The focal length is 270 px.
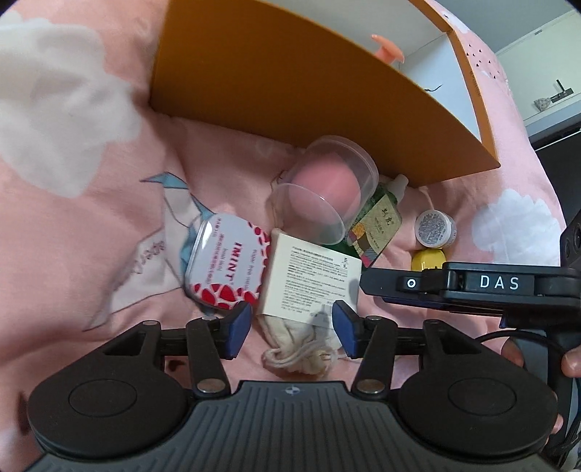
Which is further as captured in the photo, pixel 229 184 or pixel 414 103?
pixel 229 184

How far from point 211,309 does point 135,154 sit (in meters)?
0.109

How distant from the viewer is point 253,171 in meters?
0.195

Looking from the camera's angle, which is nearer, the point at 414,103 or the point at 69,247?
the point at 69,247

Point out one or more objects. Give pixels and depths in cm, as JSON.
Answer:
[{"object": "red-and-white IMINT tin", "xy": [225, 261], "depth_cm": 17.2}, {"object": "yellow tape measure", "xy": [429, 260], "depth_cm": 26.9}, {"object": "orange box", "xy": [291, 73], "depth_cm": 13.4}, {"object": "pink sponge", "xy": [327, 182], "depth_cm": 18.1}, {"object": "green spray bottle", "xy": [378, 222], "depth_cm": 22.5}, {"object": "pink sheet", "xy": [91, 236], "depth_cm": 9.3}]

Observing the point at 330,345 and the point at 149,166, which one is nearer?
the point at 149,166

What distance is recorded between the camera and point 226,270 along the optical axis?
0.562 ft

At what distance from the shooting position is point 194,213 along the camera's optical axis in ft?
0.571

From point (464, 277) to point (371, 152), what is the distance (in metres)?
0.139

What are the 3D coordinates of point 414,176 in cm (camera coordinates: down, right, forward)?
(-7.0, 13.0, 26.1)

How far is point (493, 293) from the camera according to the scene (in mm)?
113

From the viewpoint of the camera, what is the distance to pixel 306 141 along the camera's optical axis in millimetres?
210

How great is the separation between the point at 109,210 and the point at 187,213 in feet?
0.222

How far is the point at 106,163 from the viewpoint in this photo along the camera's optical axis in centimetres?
9.8

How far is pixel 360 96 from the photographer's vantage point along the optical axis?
5.97 inches

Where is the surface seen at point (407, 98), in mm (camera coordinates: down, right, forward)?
(-93, 76, 147)

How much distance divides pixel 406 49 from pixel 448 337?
388mm

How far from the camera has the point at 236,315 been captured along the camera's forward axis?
0.112m
